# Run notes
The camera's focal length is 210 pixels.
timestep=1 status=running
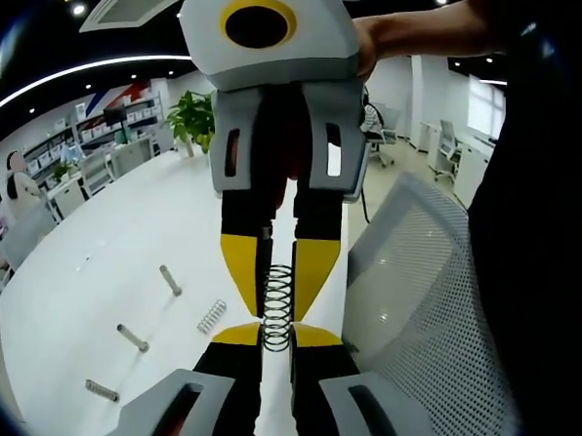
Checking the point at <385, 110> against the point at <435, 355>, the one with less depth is the point at <435, 355>.
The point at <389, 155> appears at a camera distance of 134.0 inches.
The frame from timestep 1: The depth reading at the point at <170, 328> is 8.6 inches.
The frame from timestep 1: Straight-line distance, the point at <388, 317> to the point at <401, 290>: 1.5 inches.
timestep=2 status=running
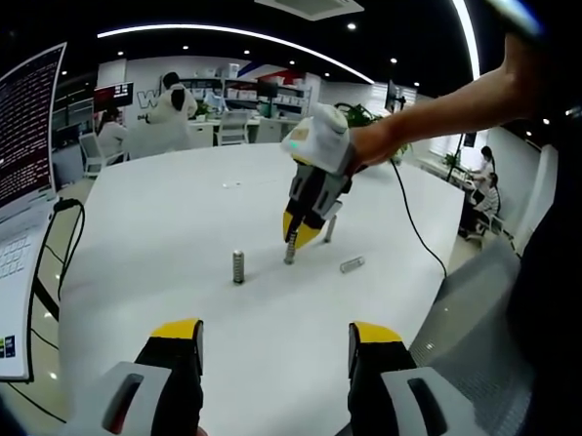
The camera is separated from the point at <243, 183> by 24.5 inches.
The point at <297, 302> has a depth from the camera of 10.6 inches.
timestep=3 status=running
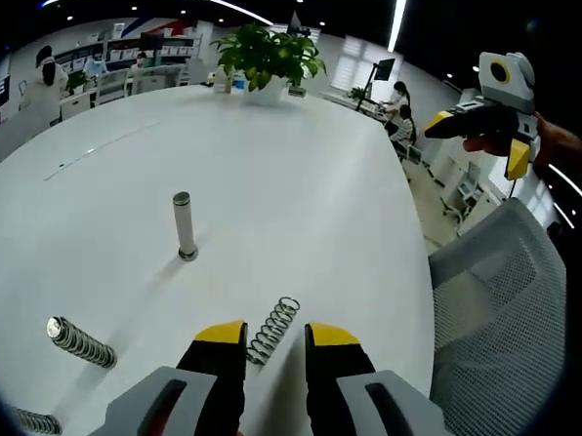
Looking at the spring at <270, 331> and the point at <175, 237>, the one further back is the point at <175, 237>.
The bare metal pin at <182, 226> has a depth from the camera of 5.0 inches.
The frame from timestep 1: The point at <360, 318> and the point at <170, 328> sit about 10.3 inches from each other.
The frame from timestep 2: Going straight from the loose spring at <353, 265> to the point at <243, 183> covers 16.5 inches.
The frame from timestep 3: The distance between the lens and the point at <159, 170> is 9.0 inches.
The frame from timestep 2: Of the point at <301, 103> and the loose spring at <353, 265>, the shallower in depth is the loose spring at <353, 265>.
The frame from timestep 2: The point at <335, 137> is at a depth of 8.1 inches.
